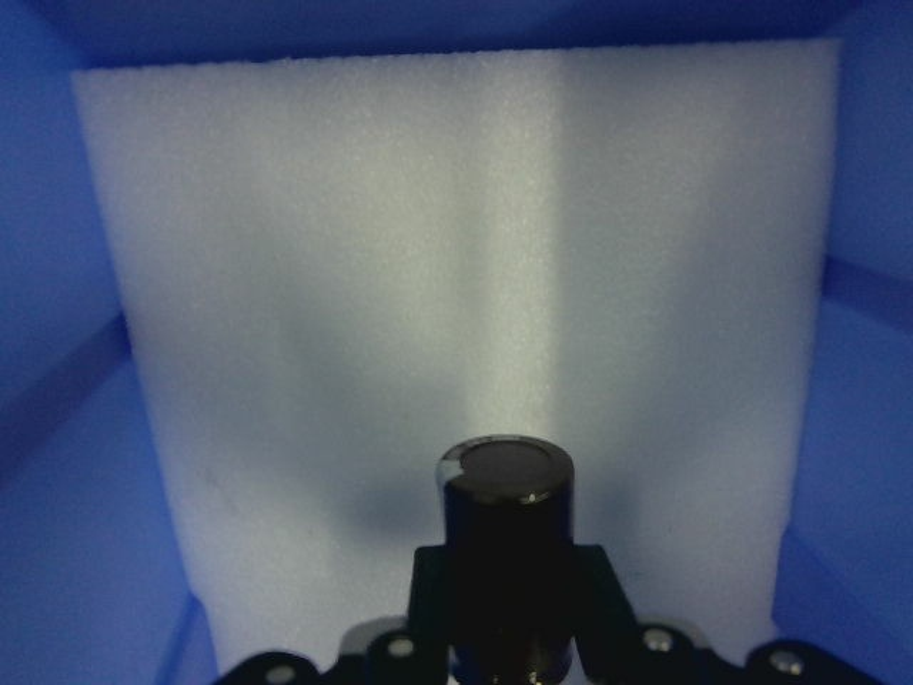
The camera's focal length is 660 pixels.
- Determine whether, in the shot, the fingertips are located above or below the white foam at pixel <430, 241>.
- below
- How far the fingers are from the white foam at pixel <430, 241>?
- roughly 91 millimeters
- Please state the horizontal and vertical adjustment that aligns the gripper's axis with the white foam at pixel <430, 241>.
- left 20 millimeters, up 84 millimeters
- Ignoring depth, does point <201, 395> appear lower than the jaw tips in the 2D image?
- no
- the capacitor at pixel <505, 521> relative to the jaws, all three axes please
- left 2 millimeters, up 24 millimeters, back 20 millimeters
